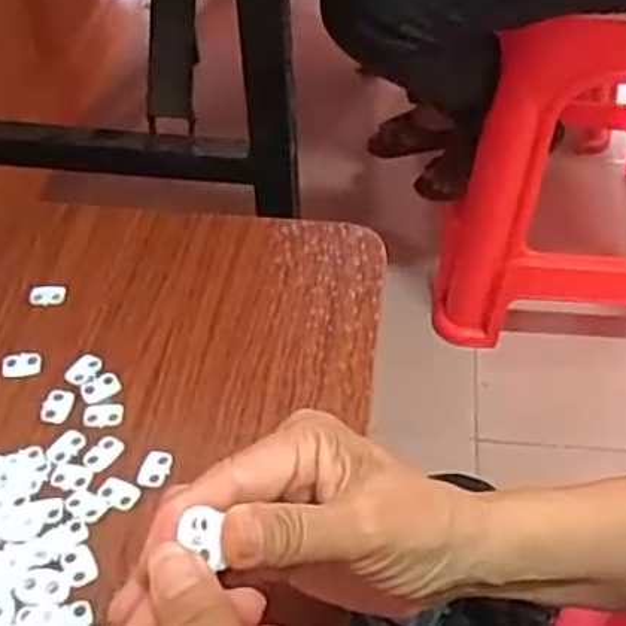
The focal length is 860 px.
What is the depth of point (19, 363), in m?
0.453
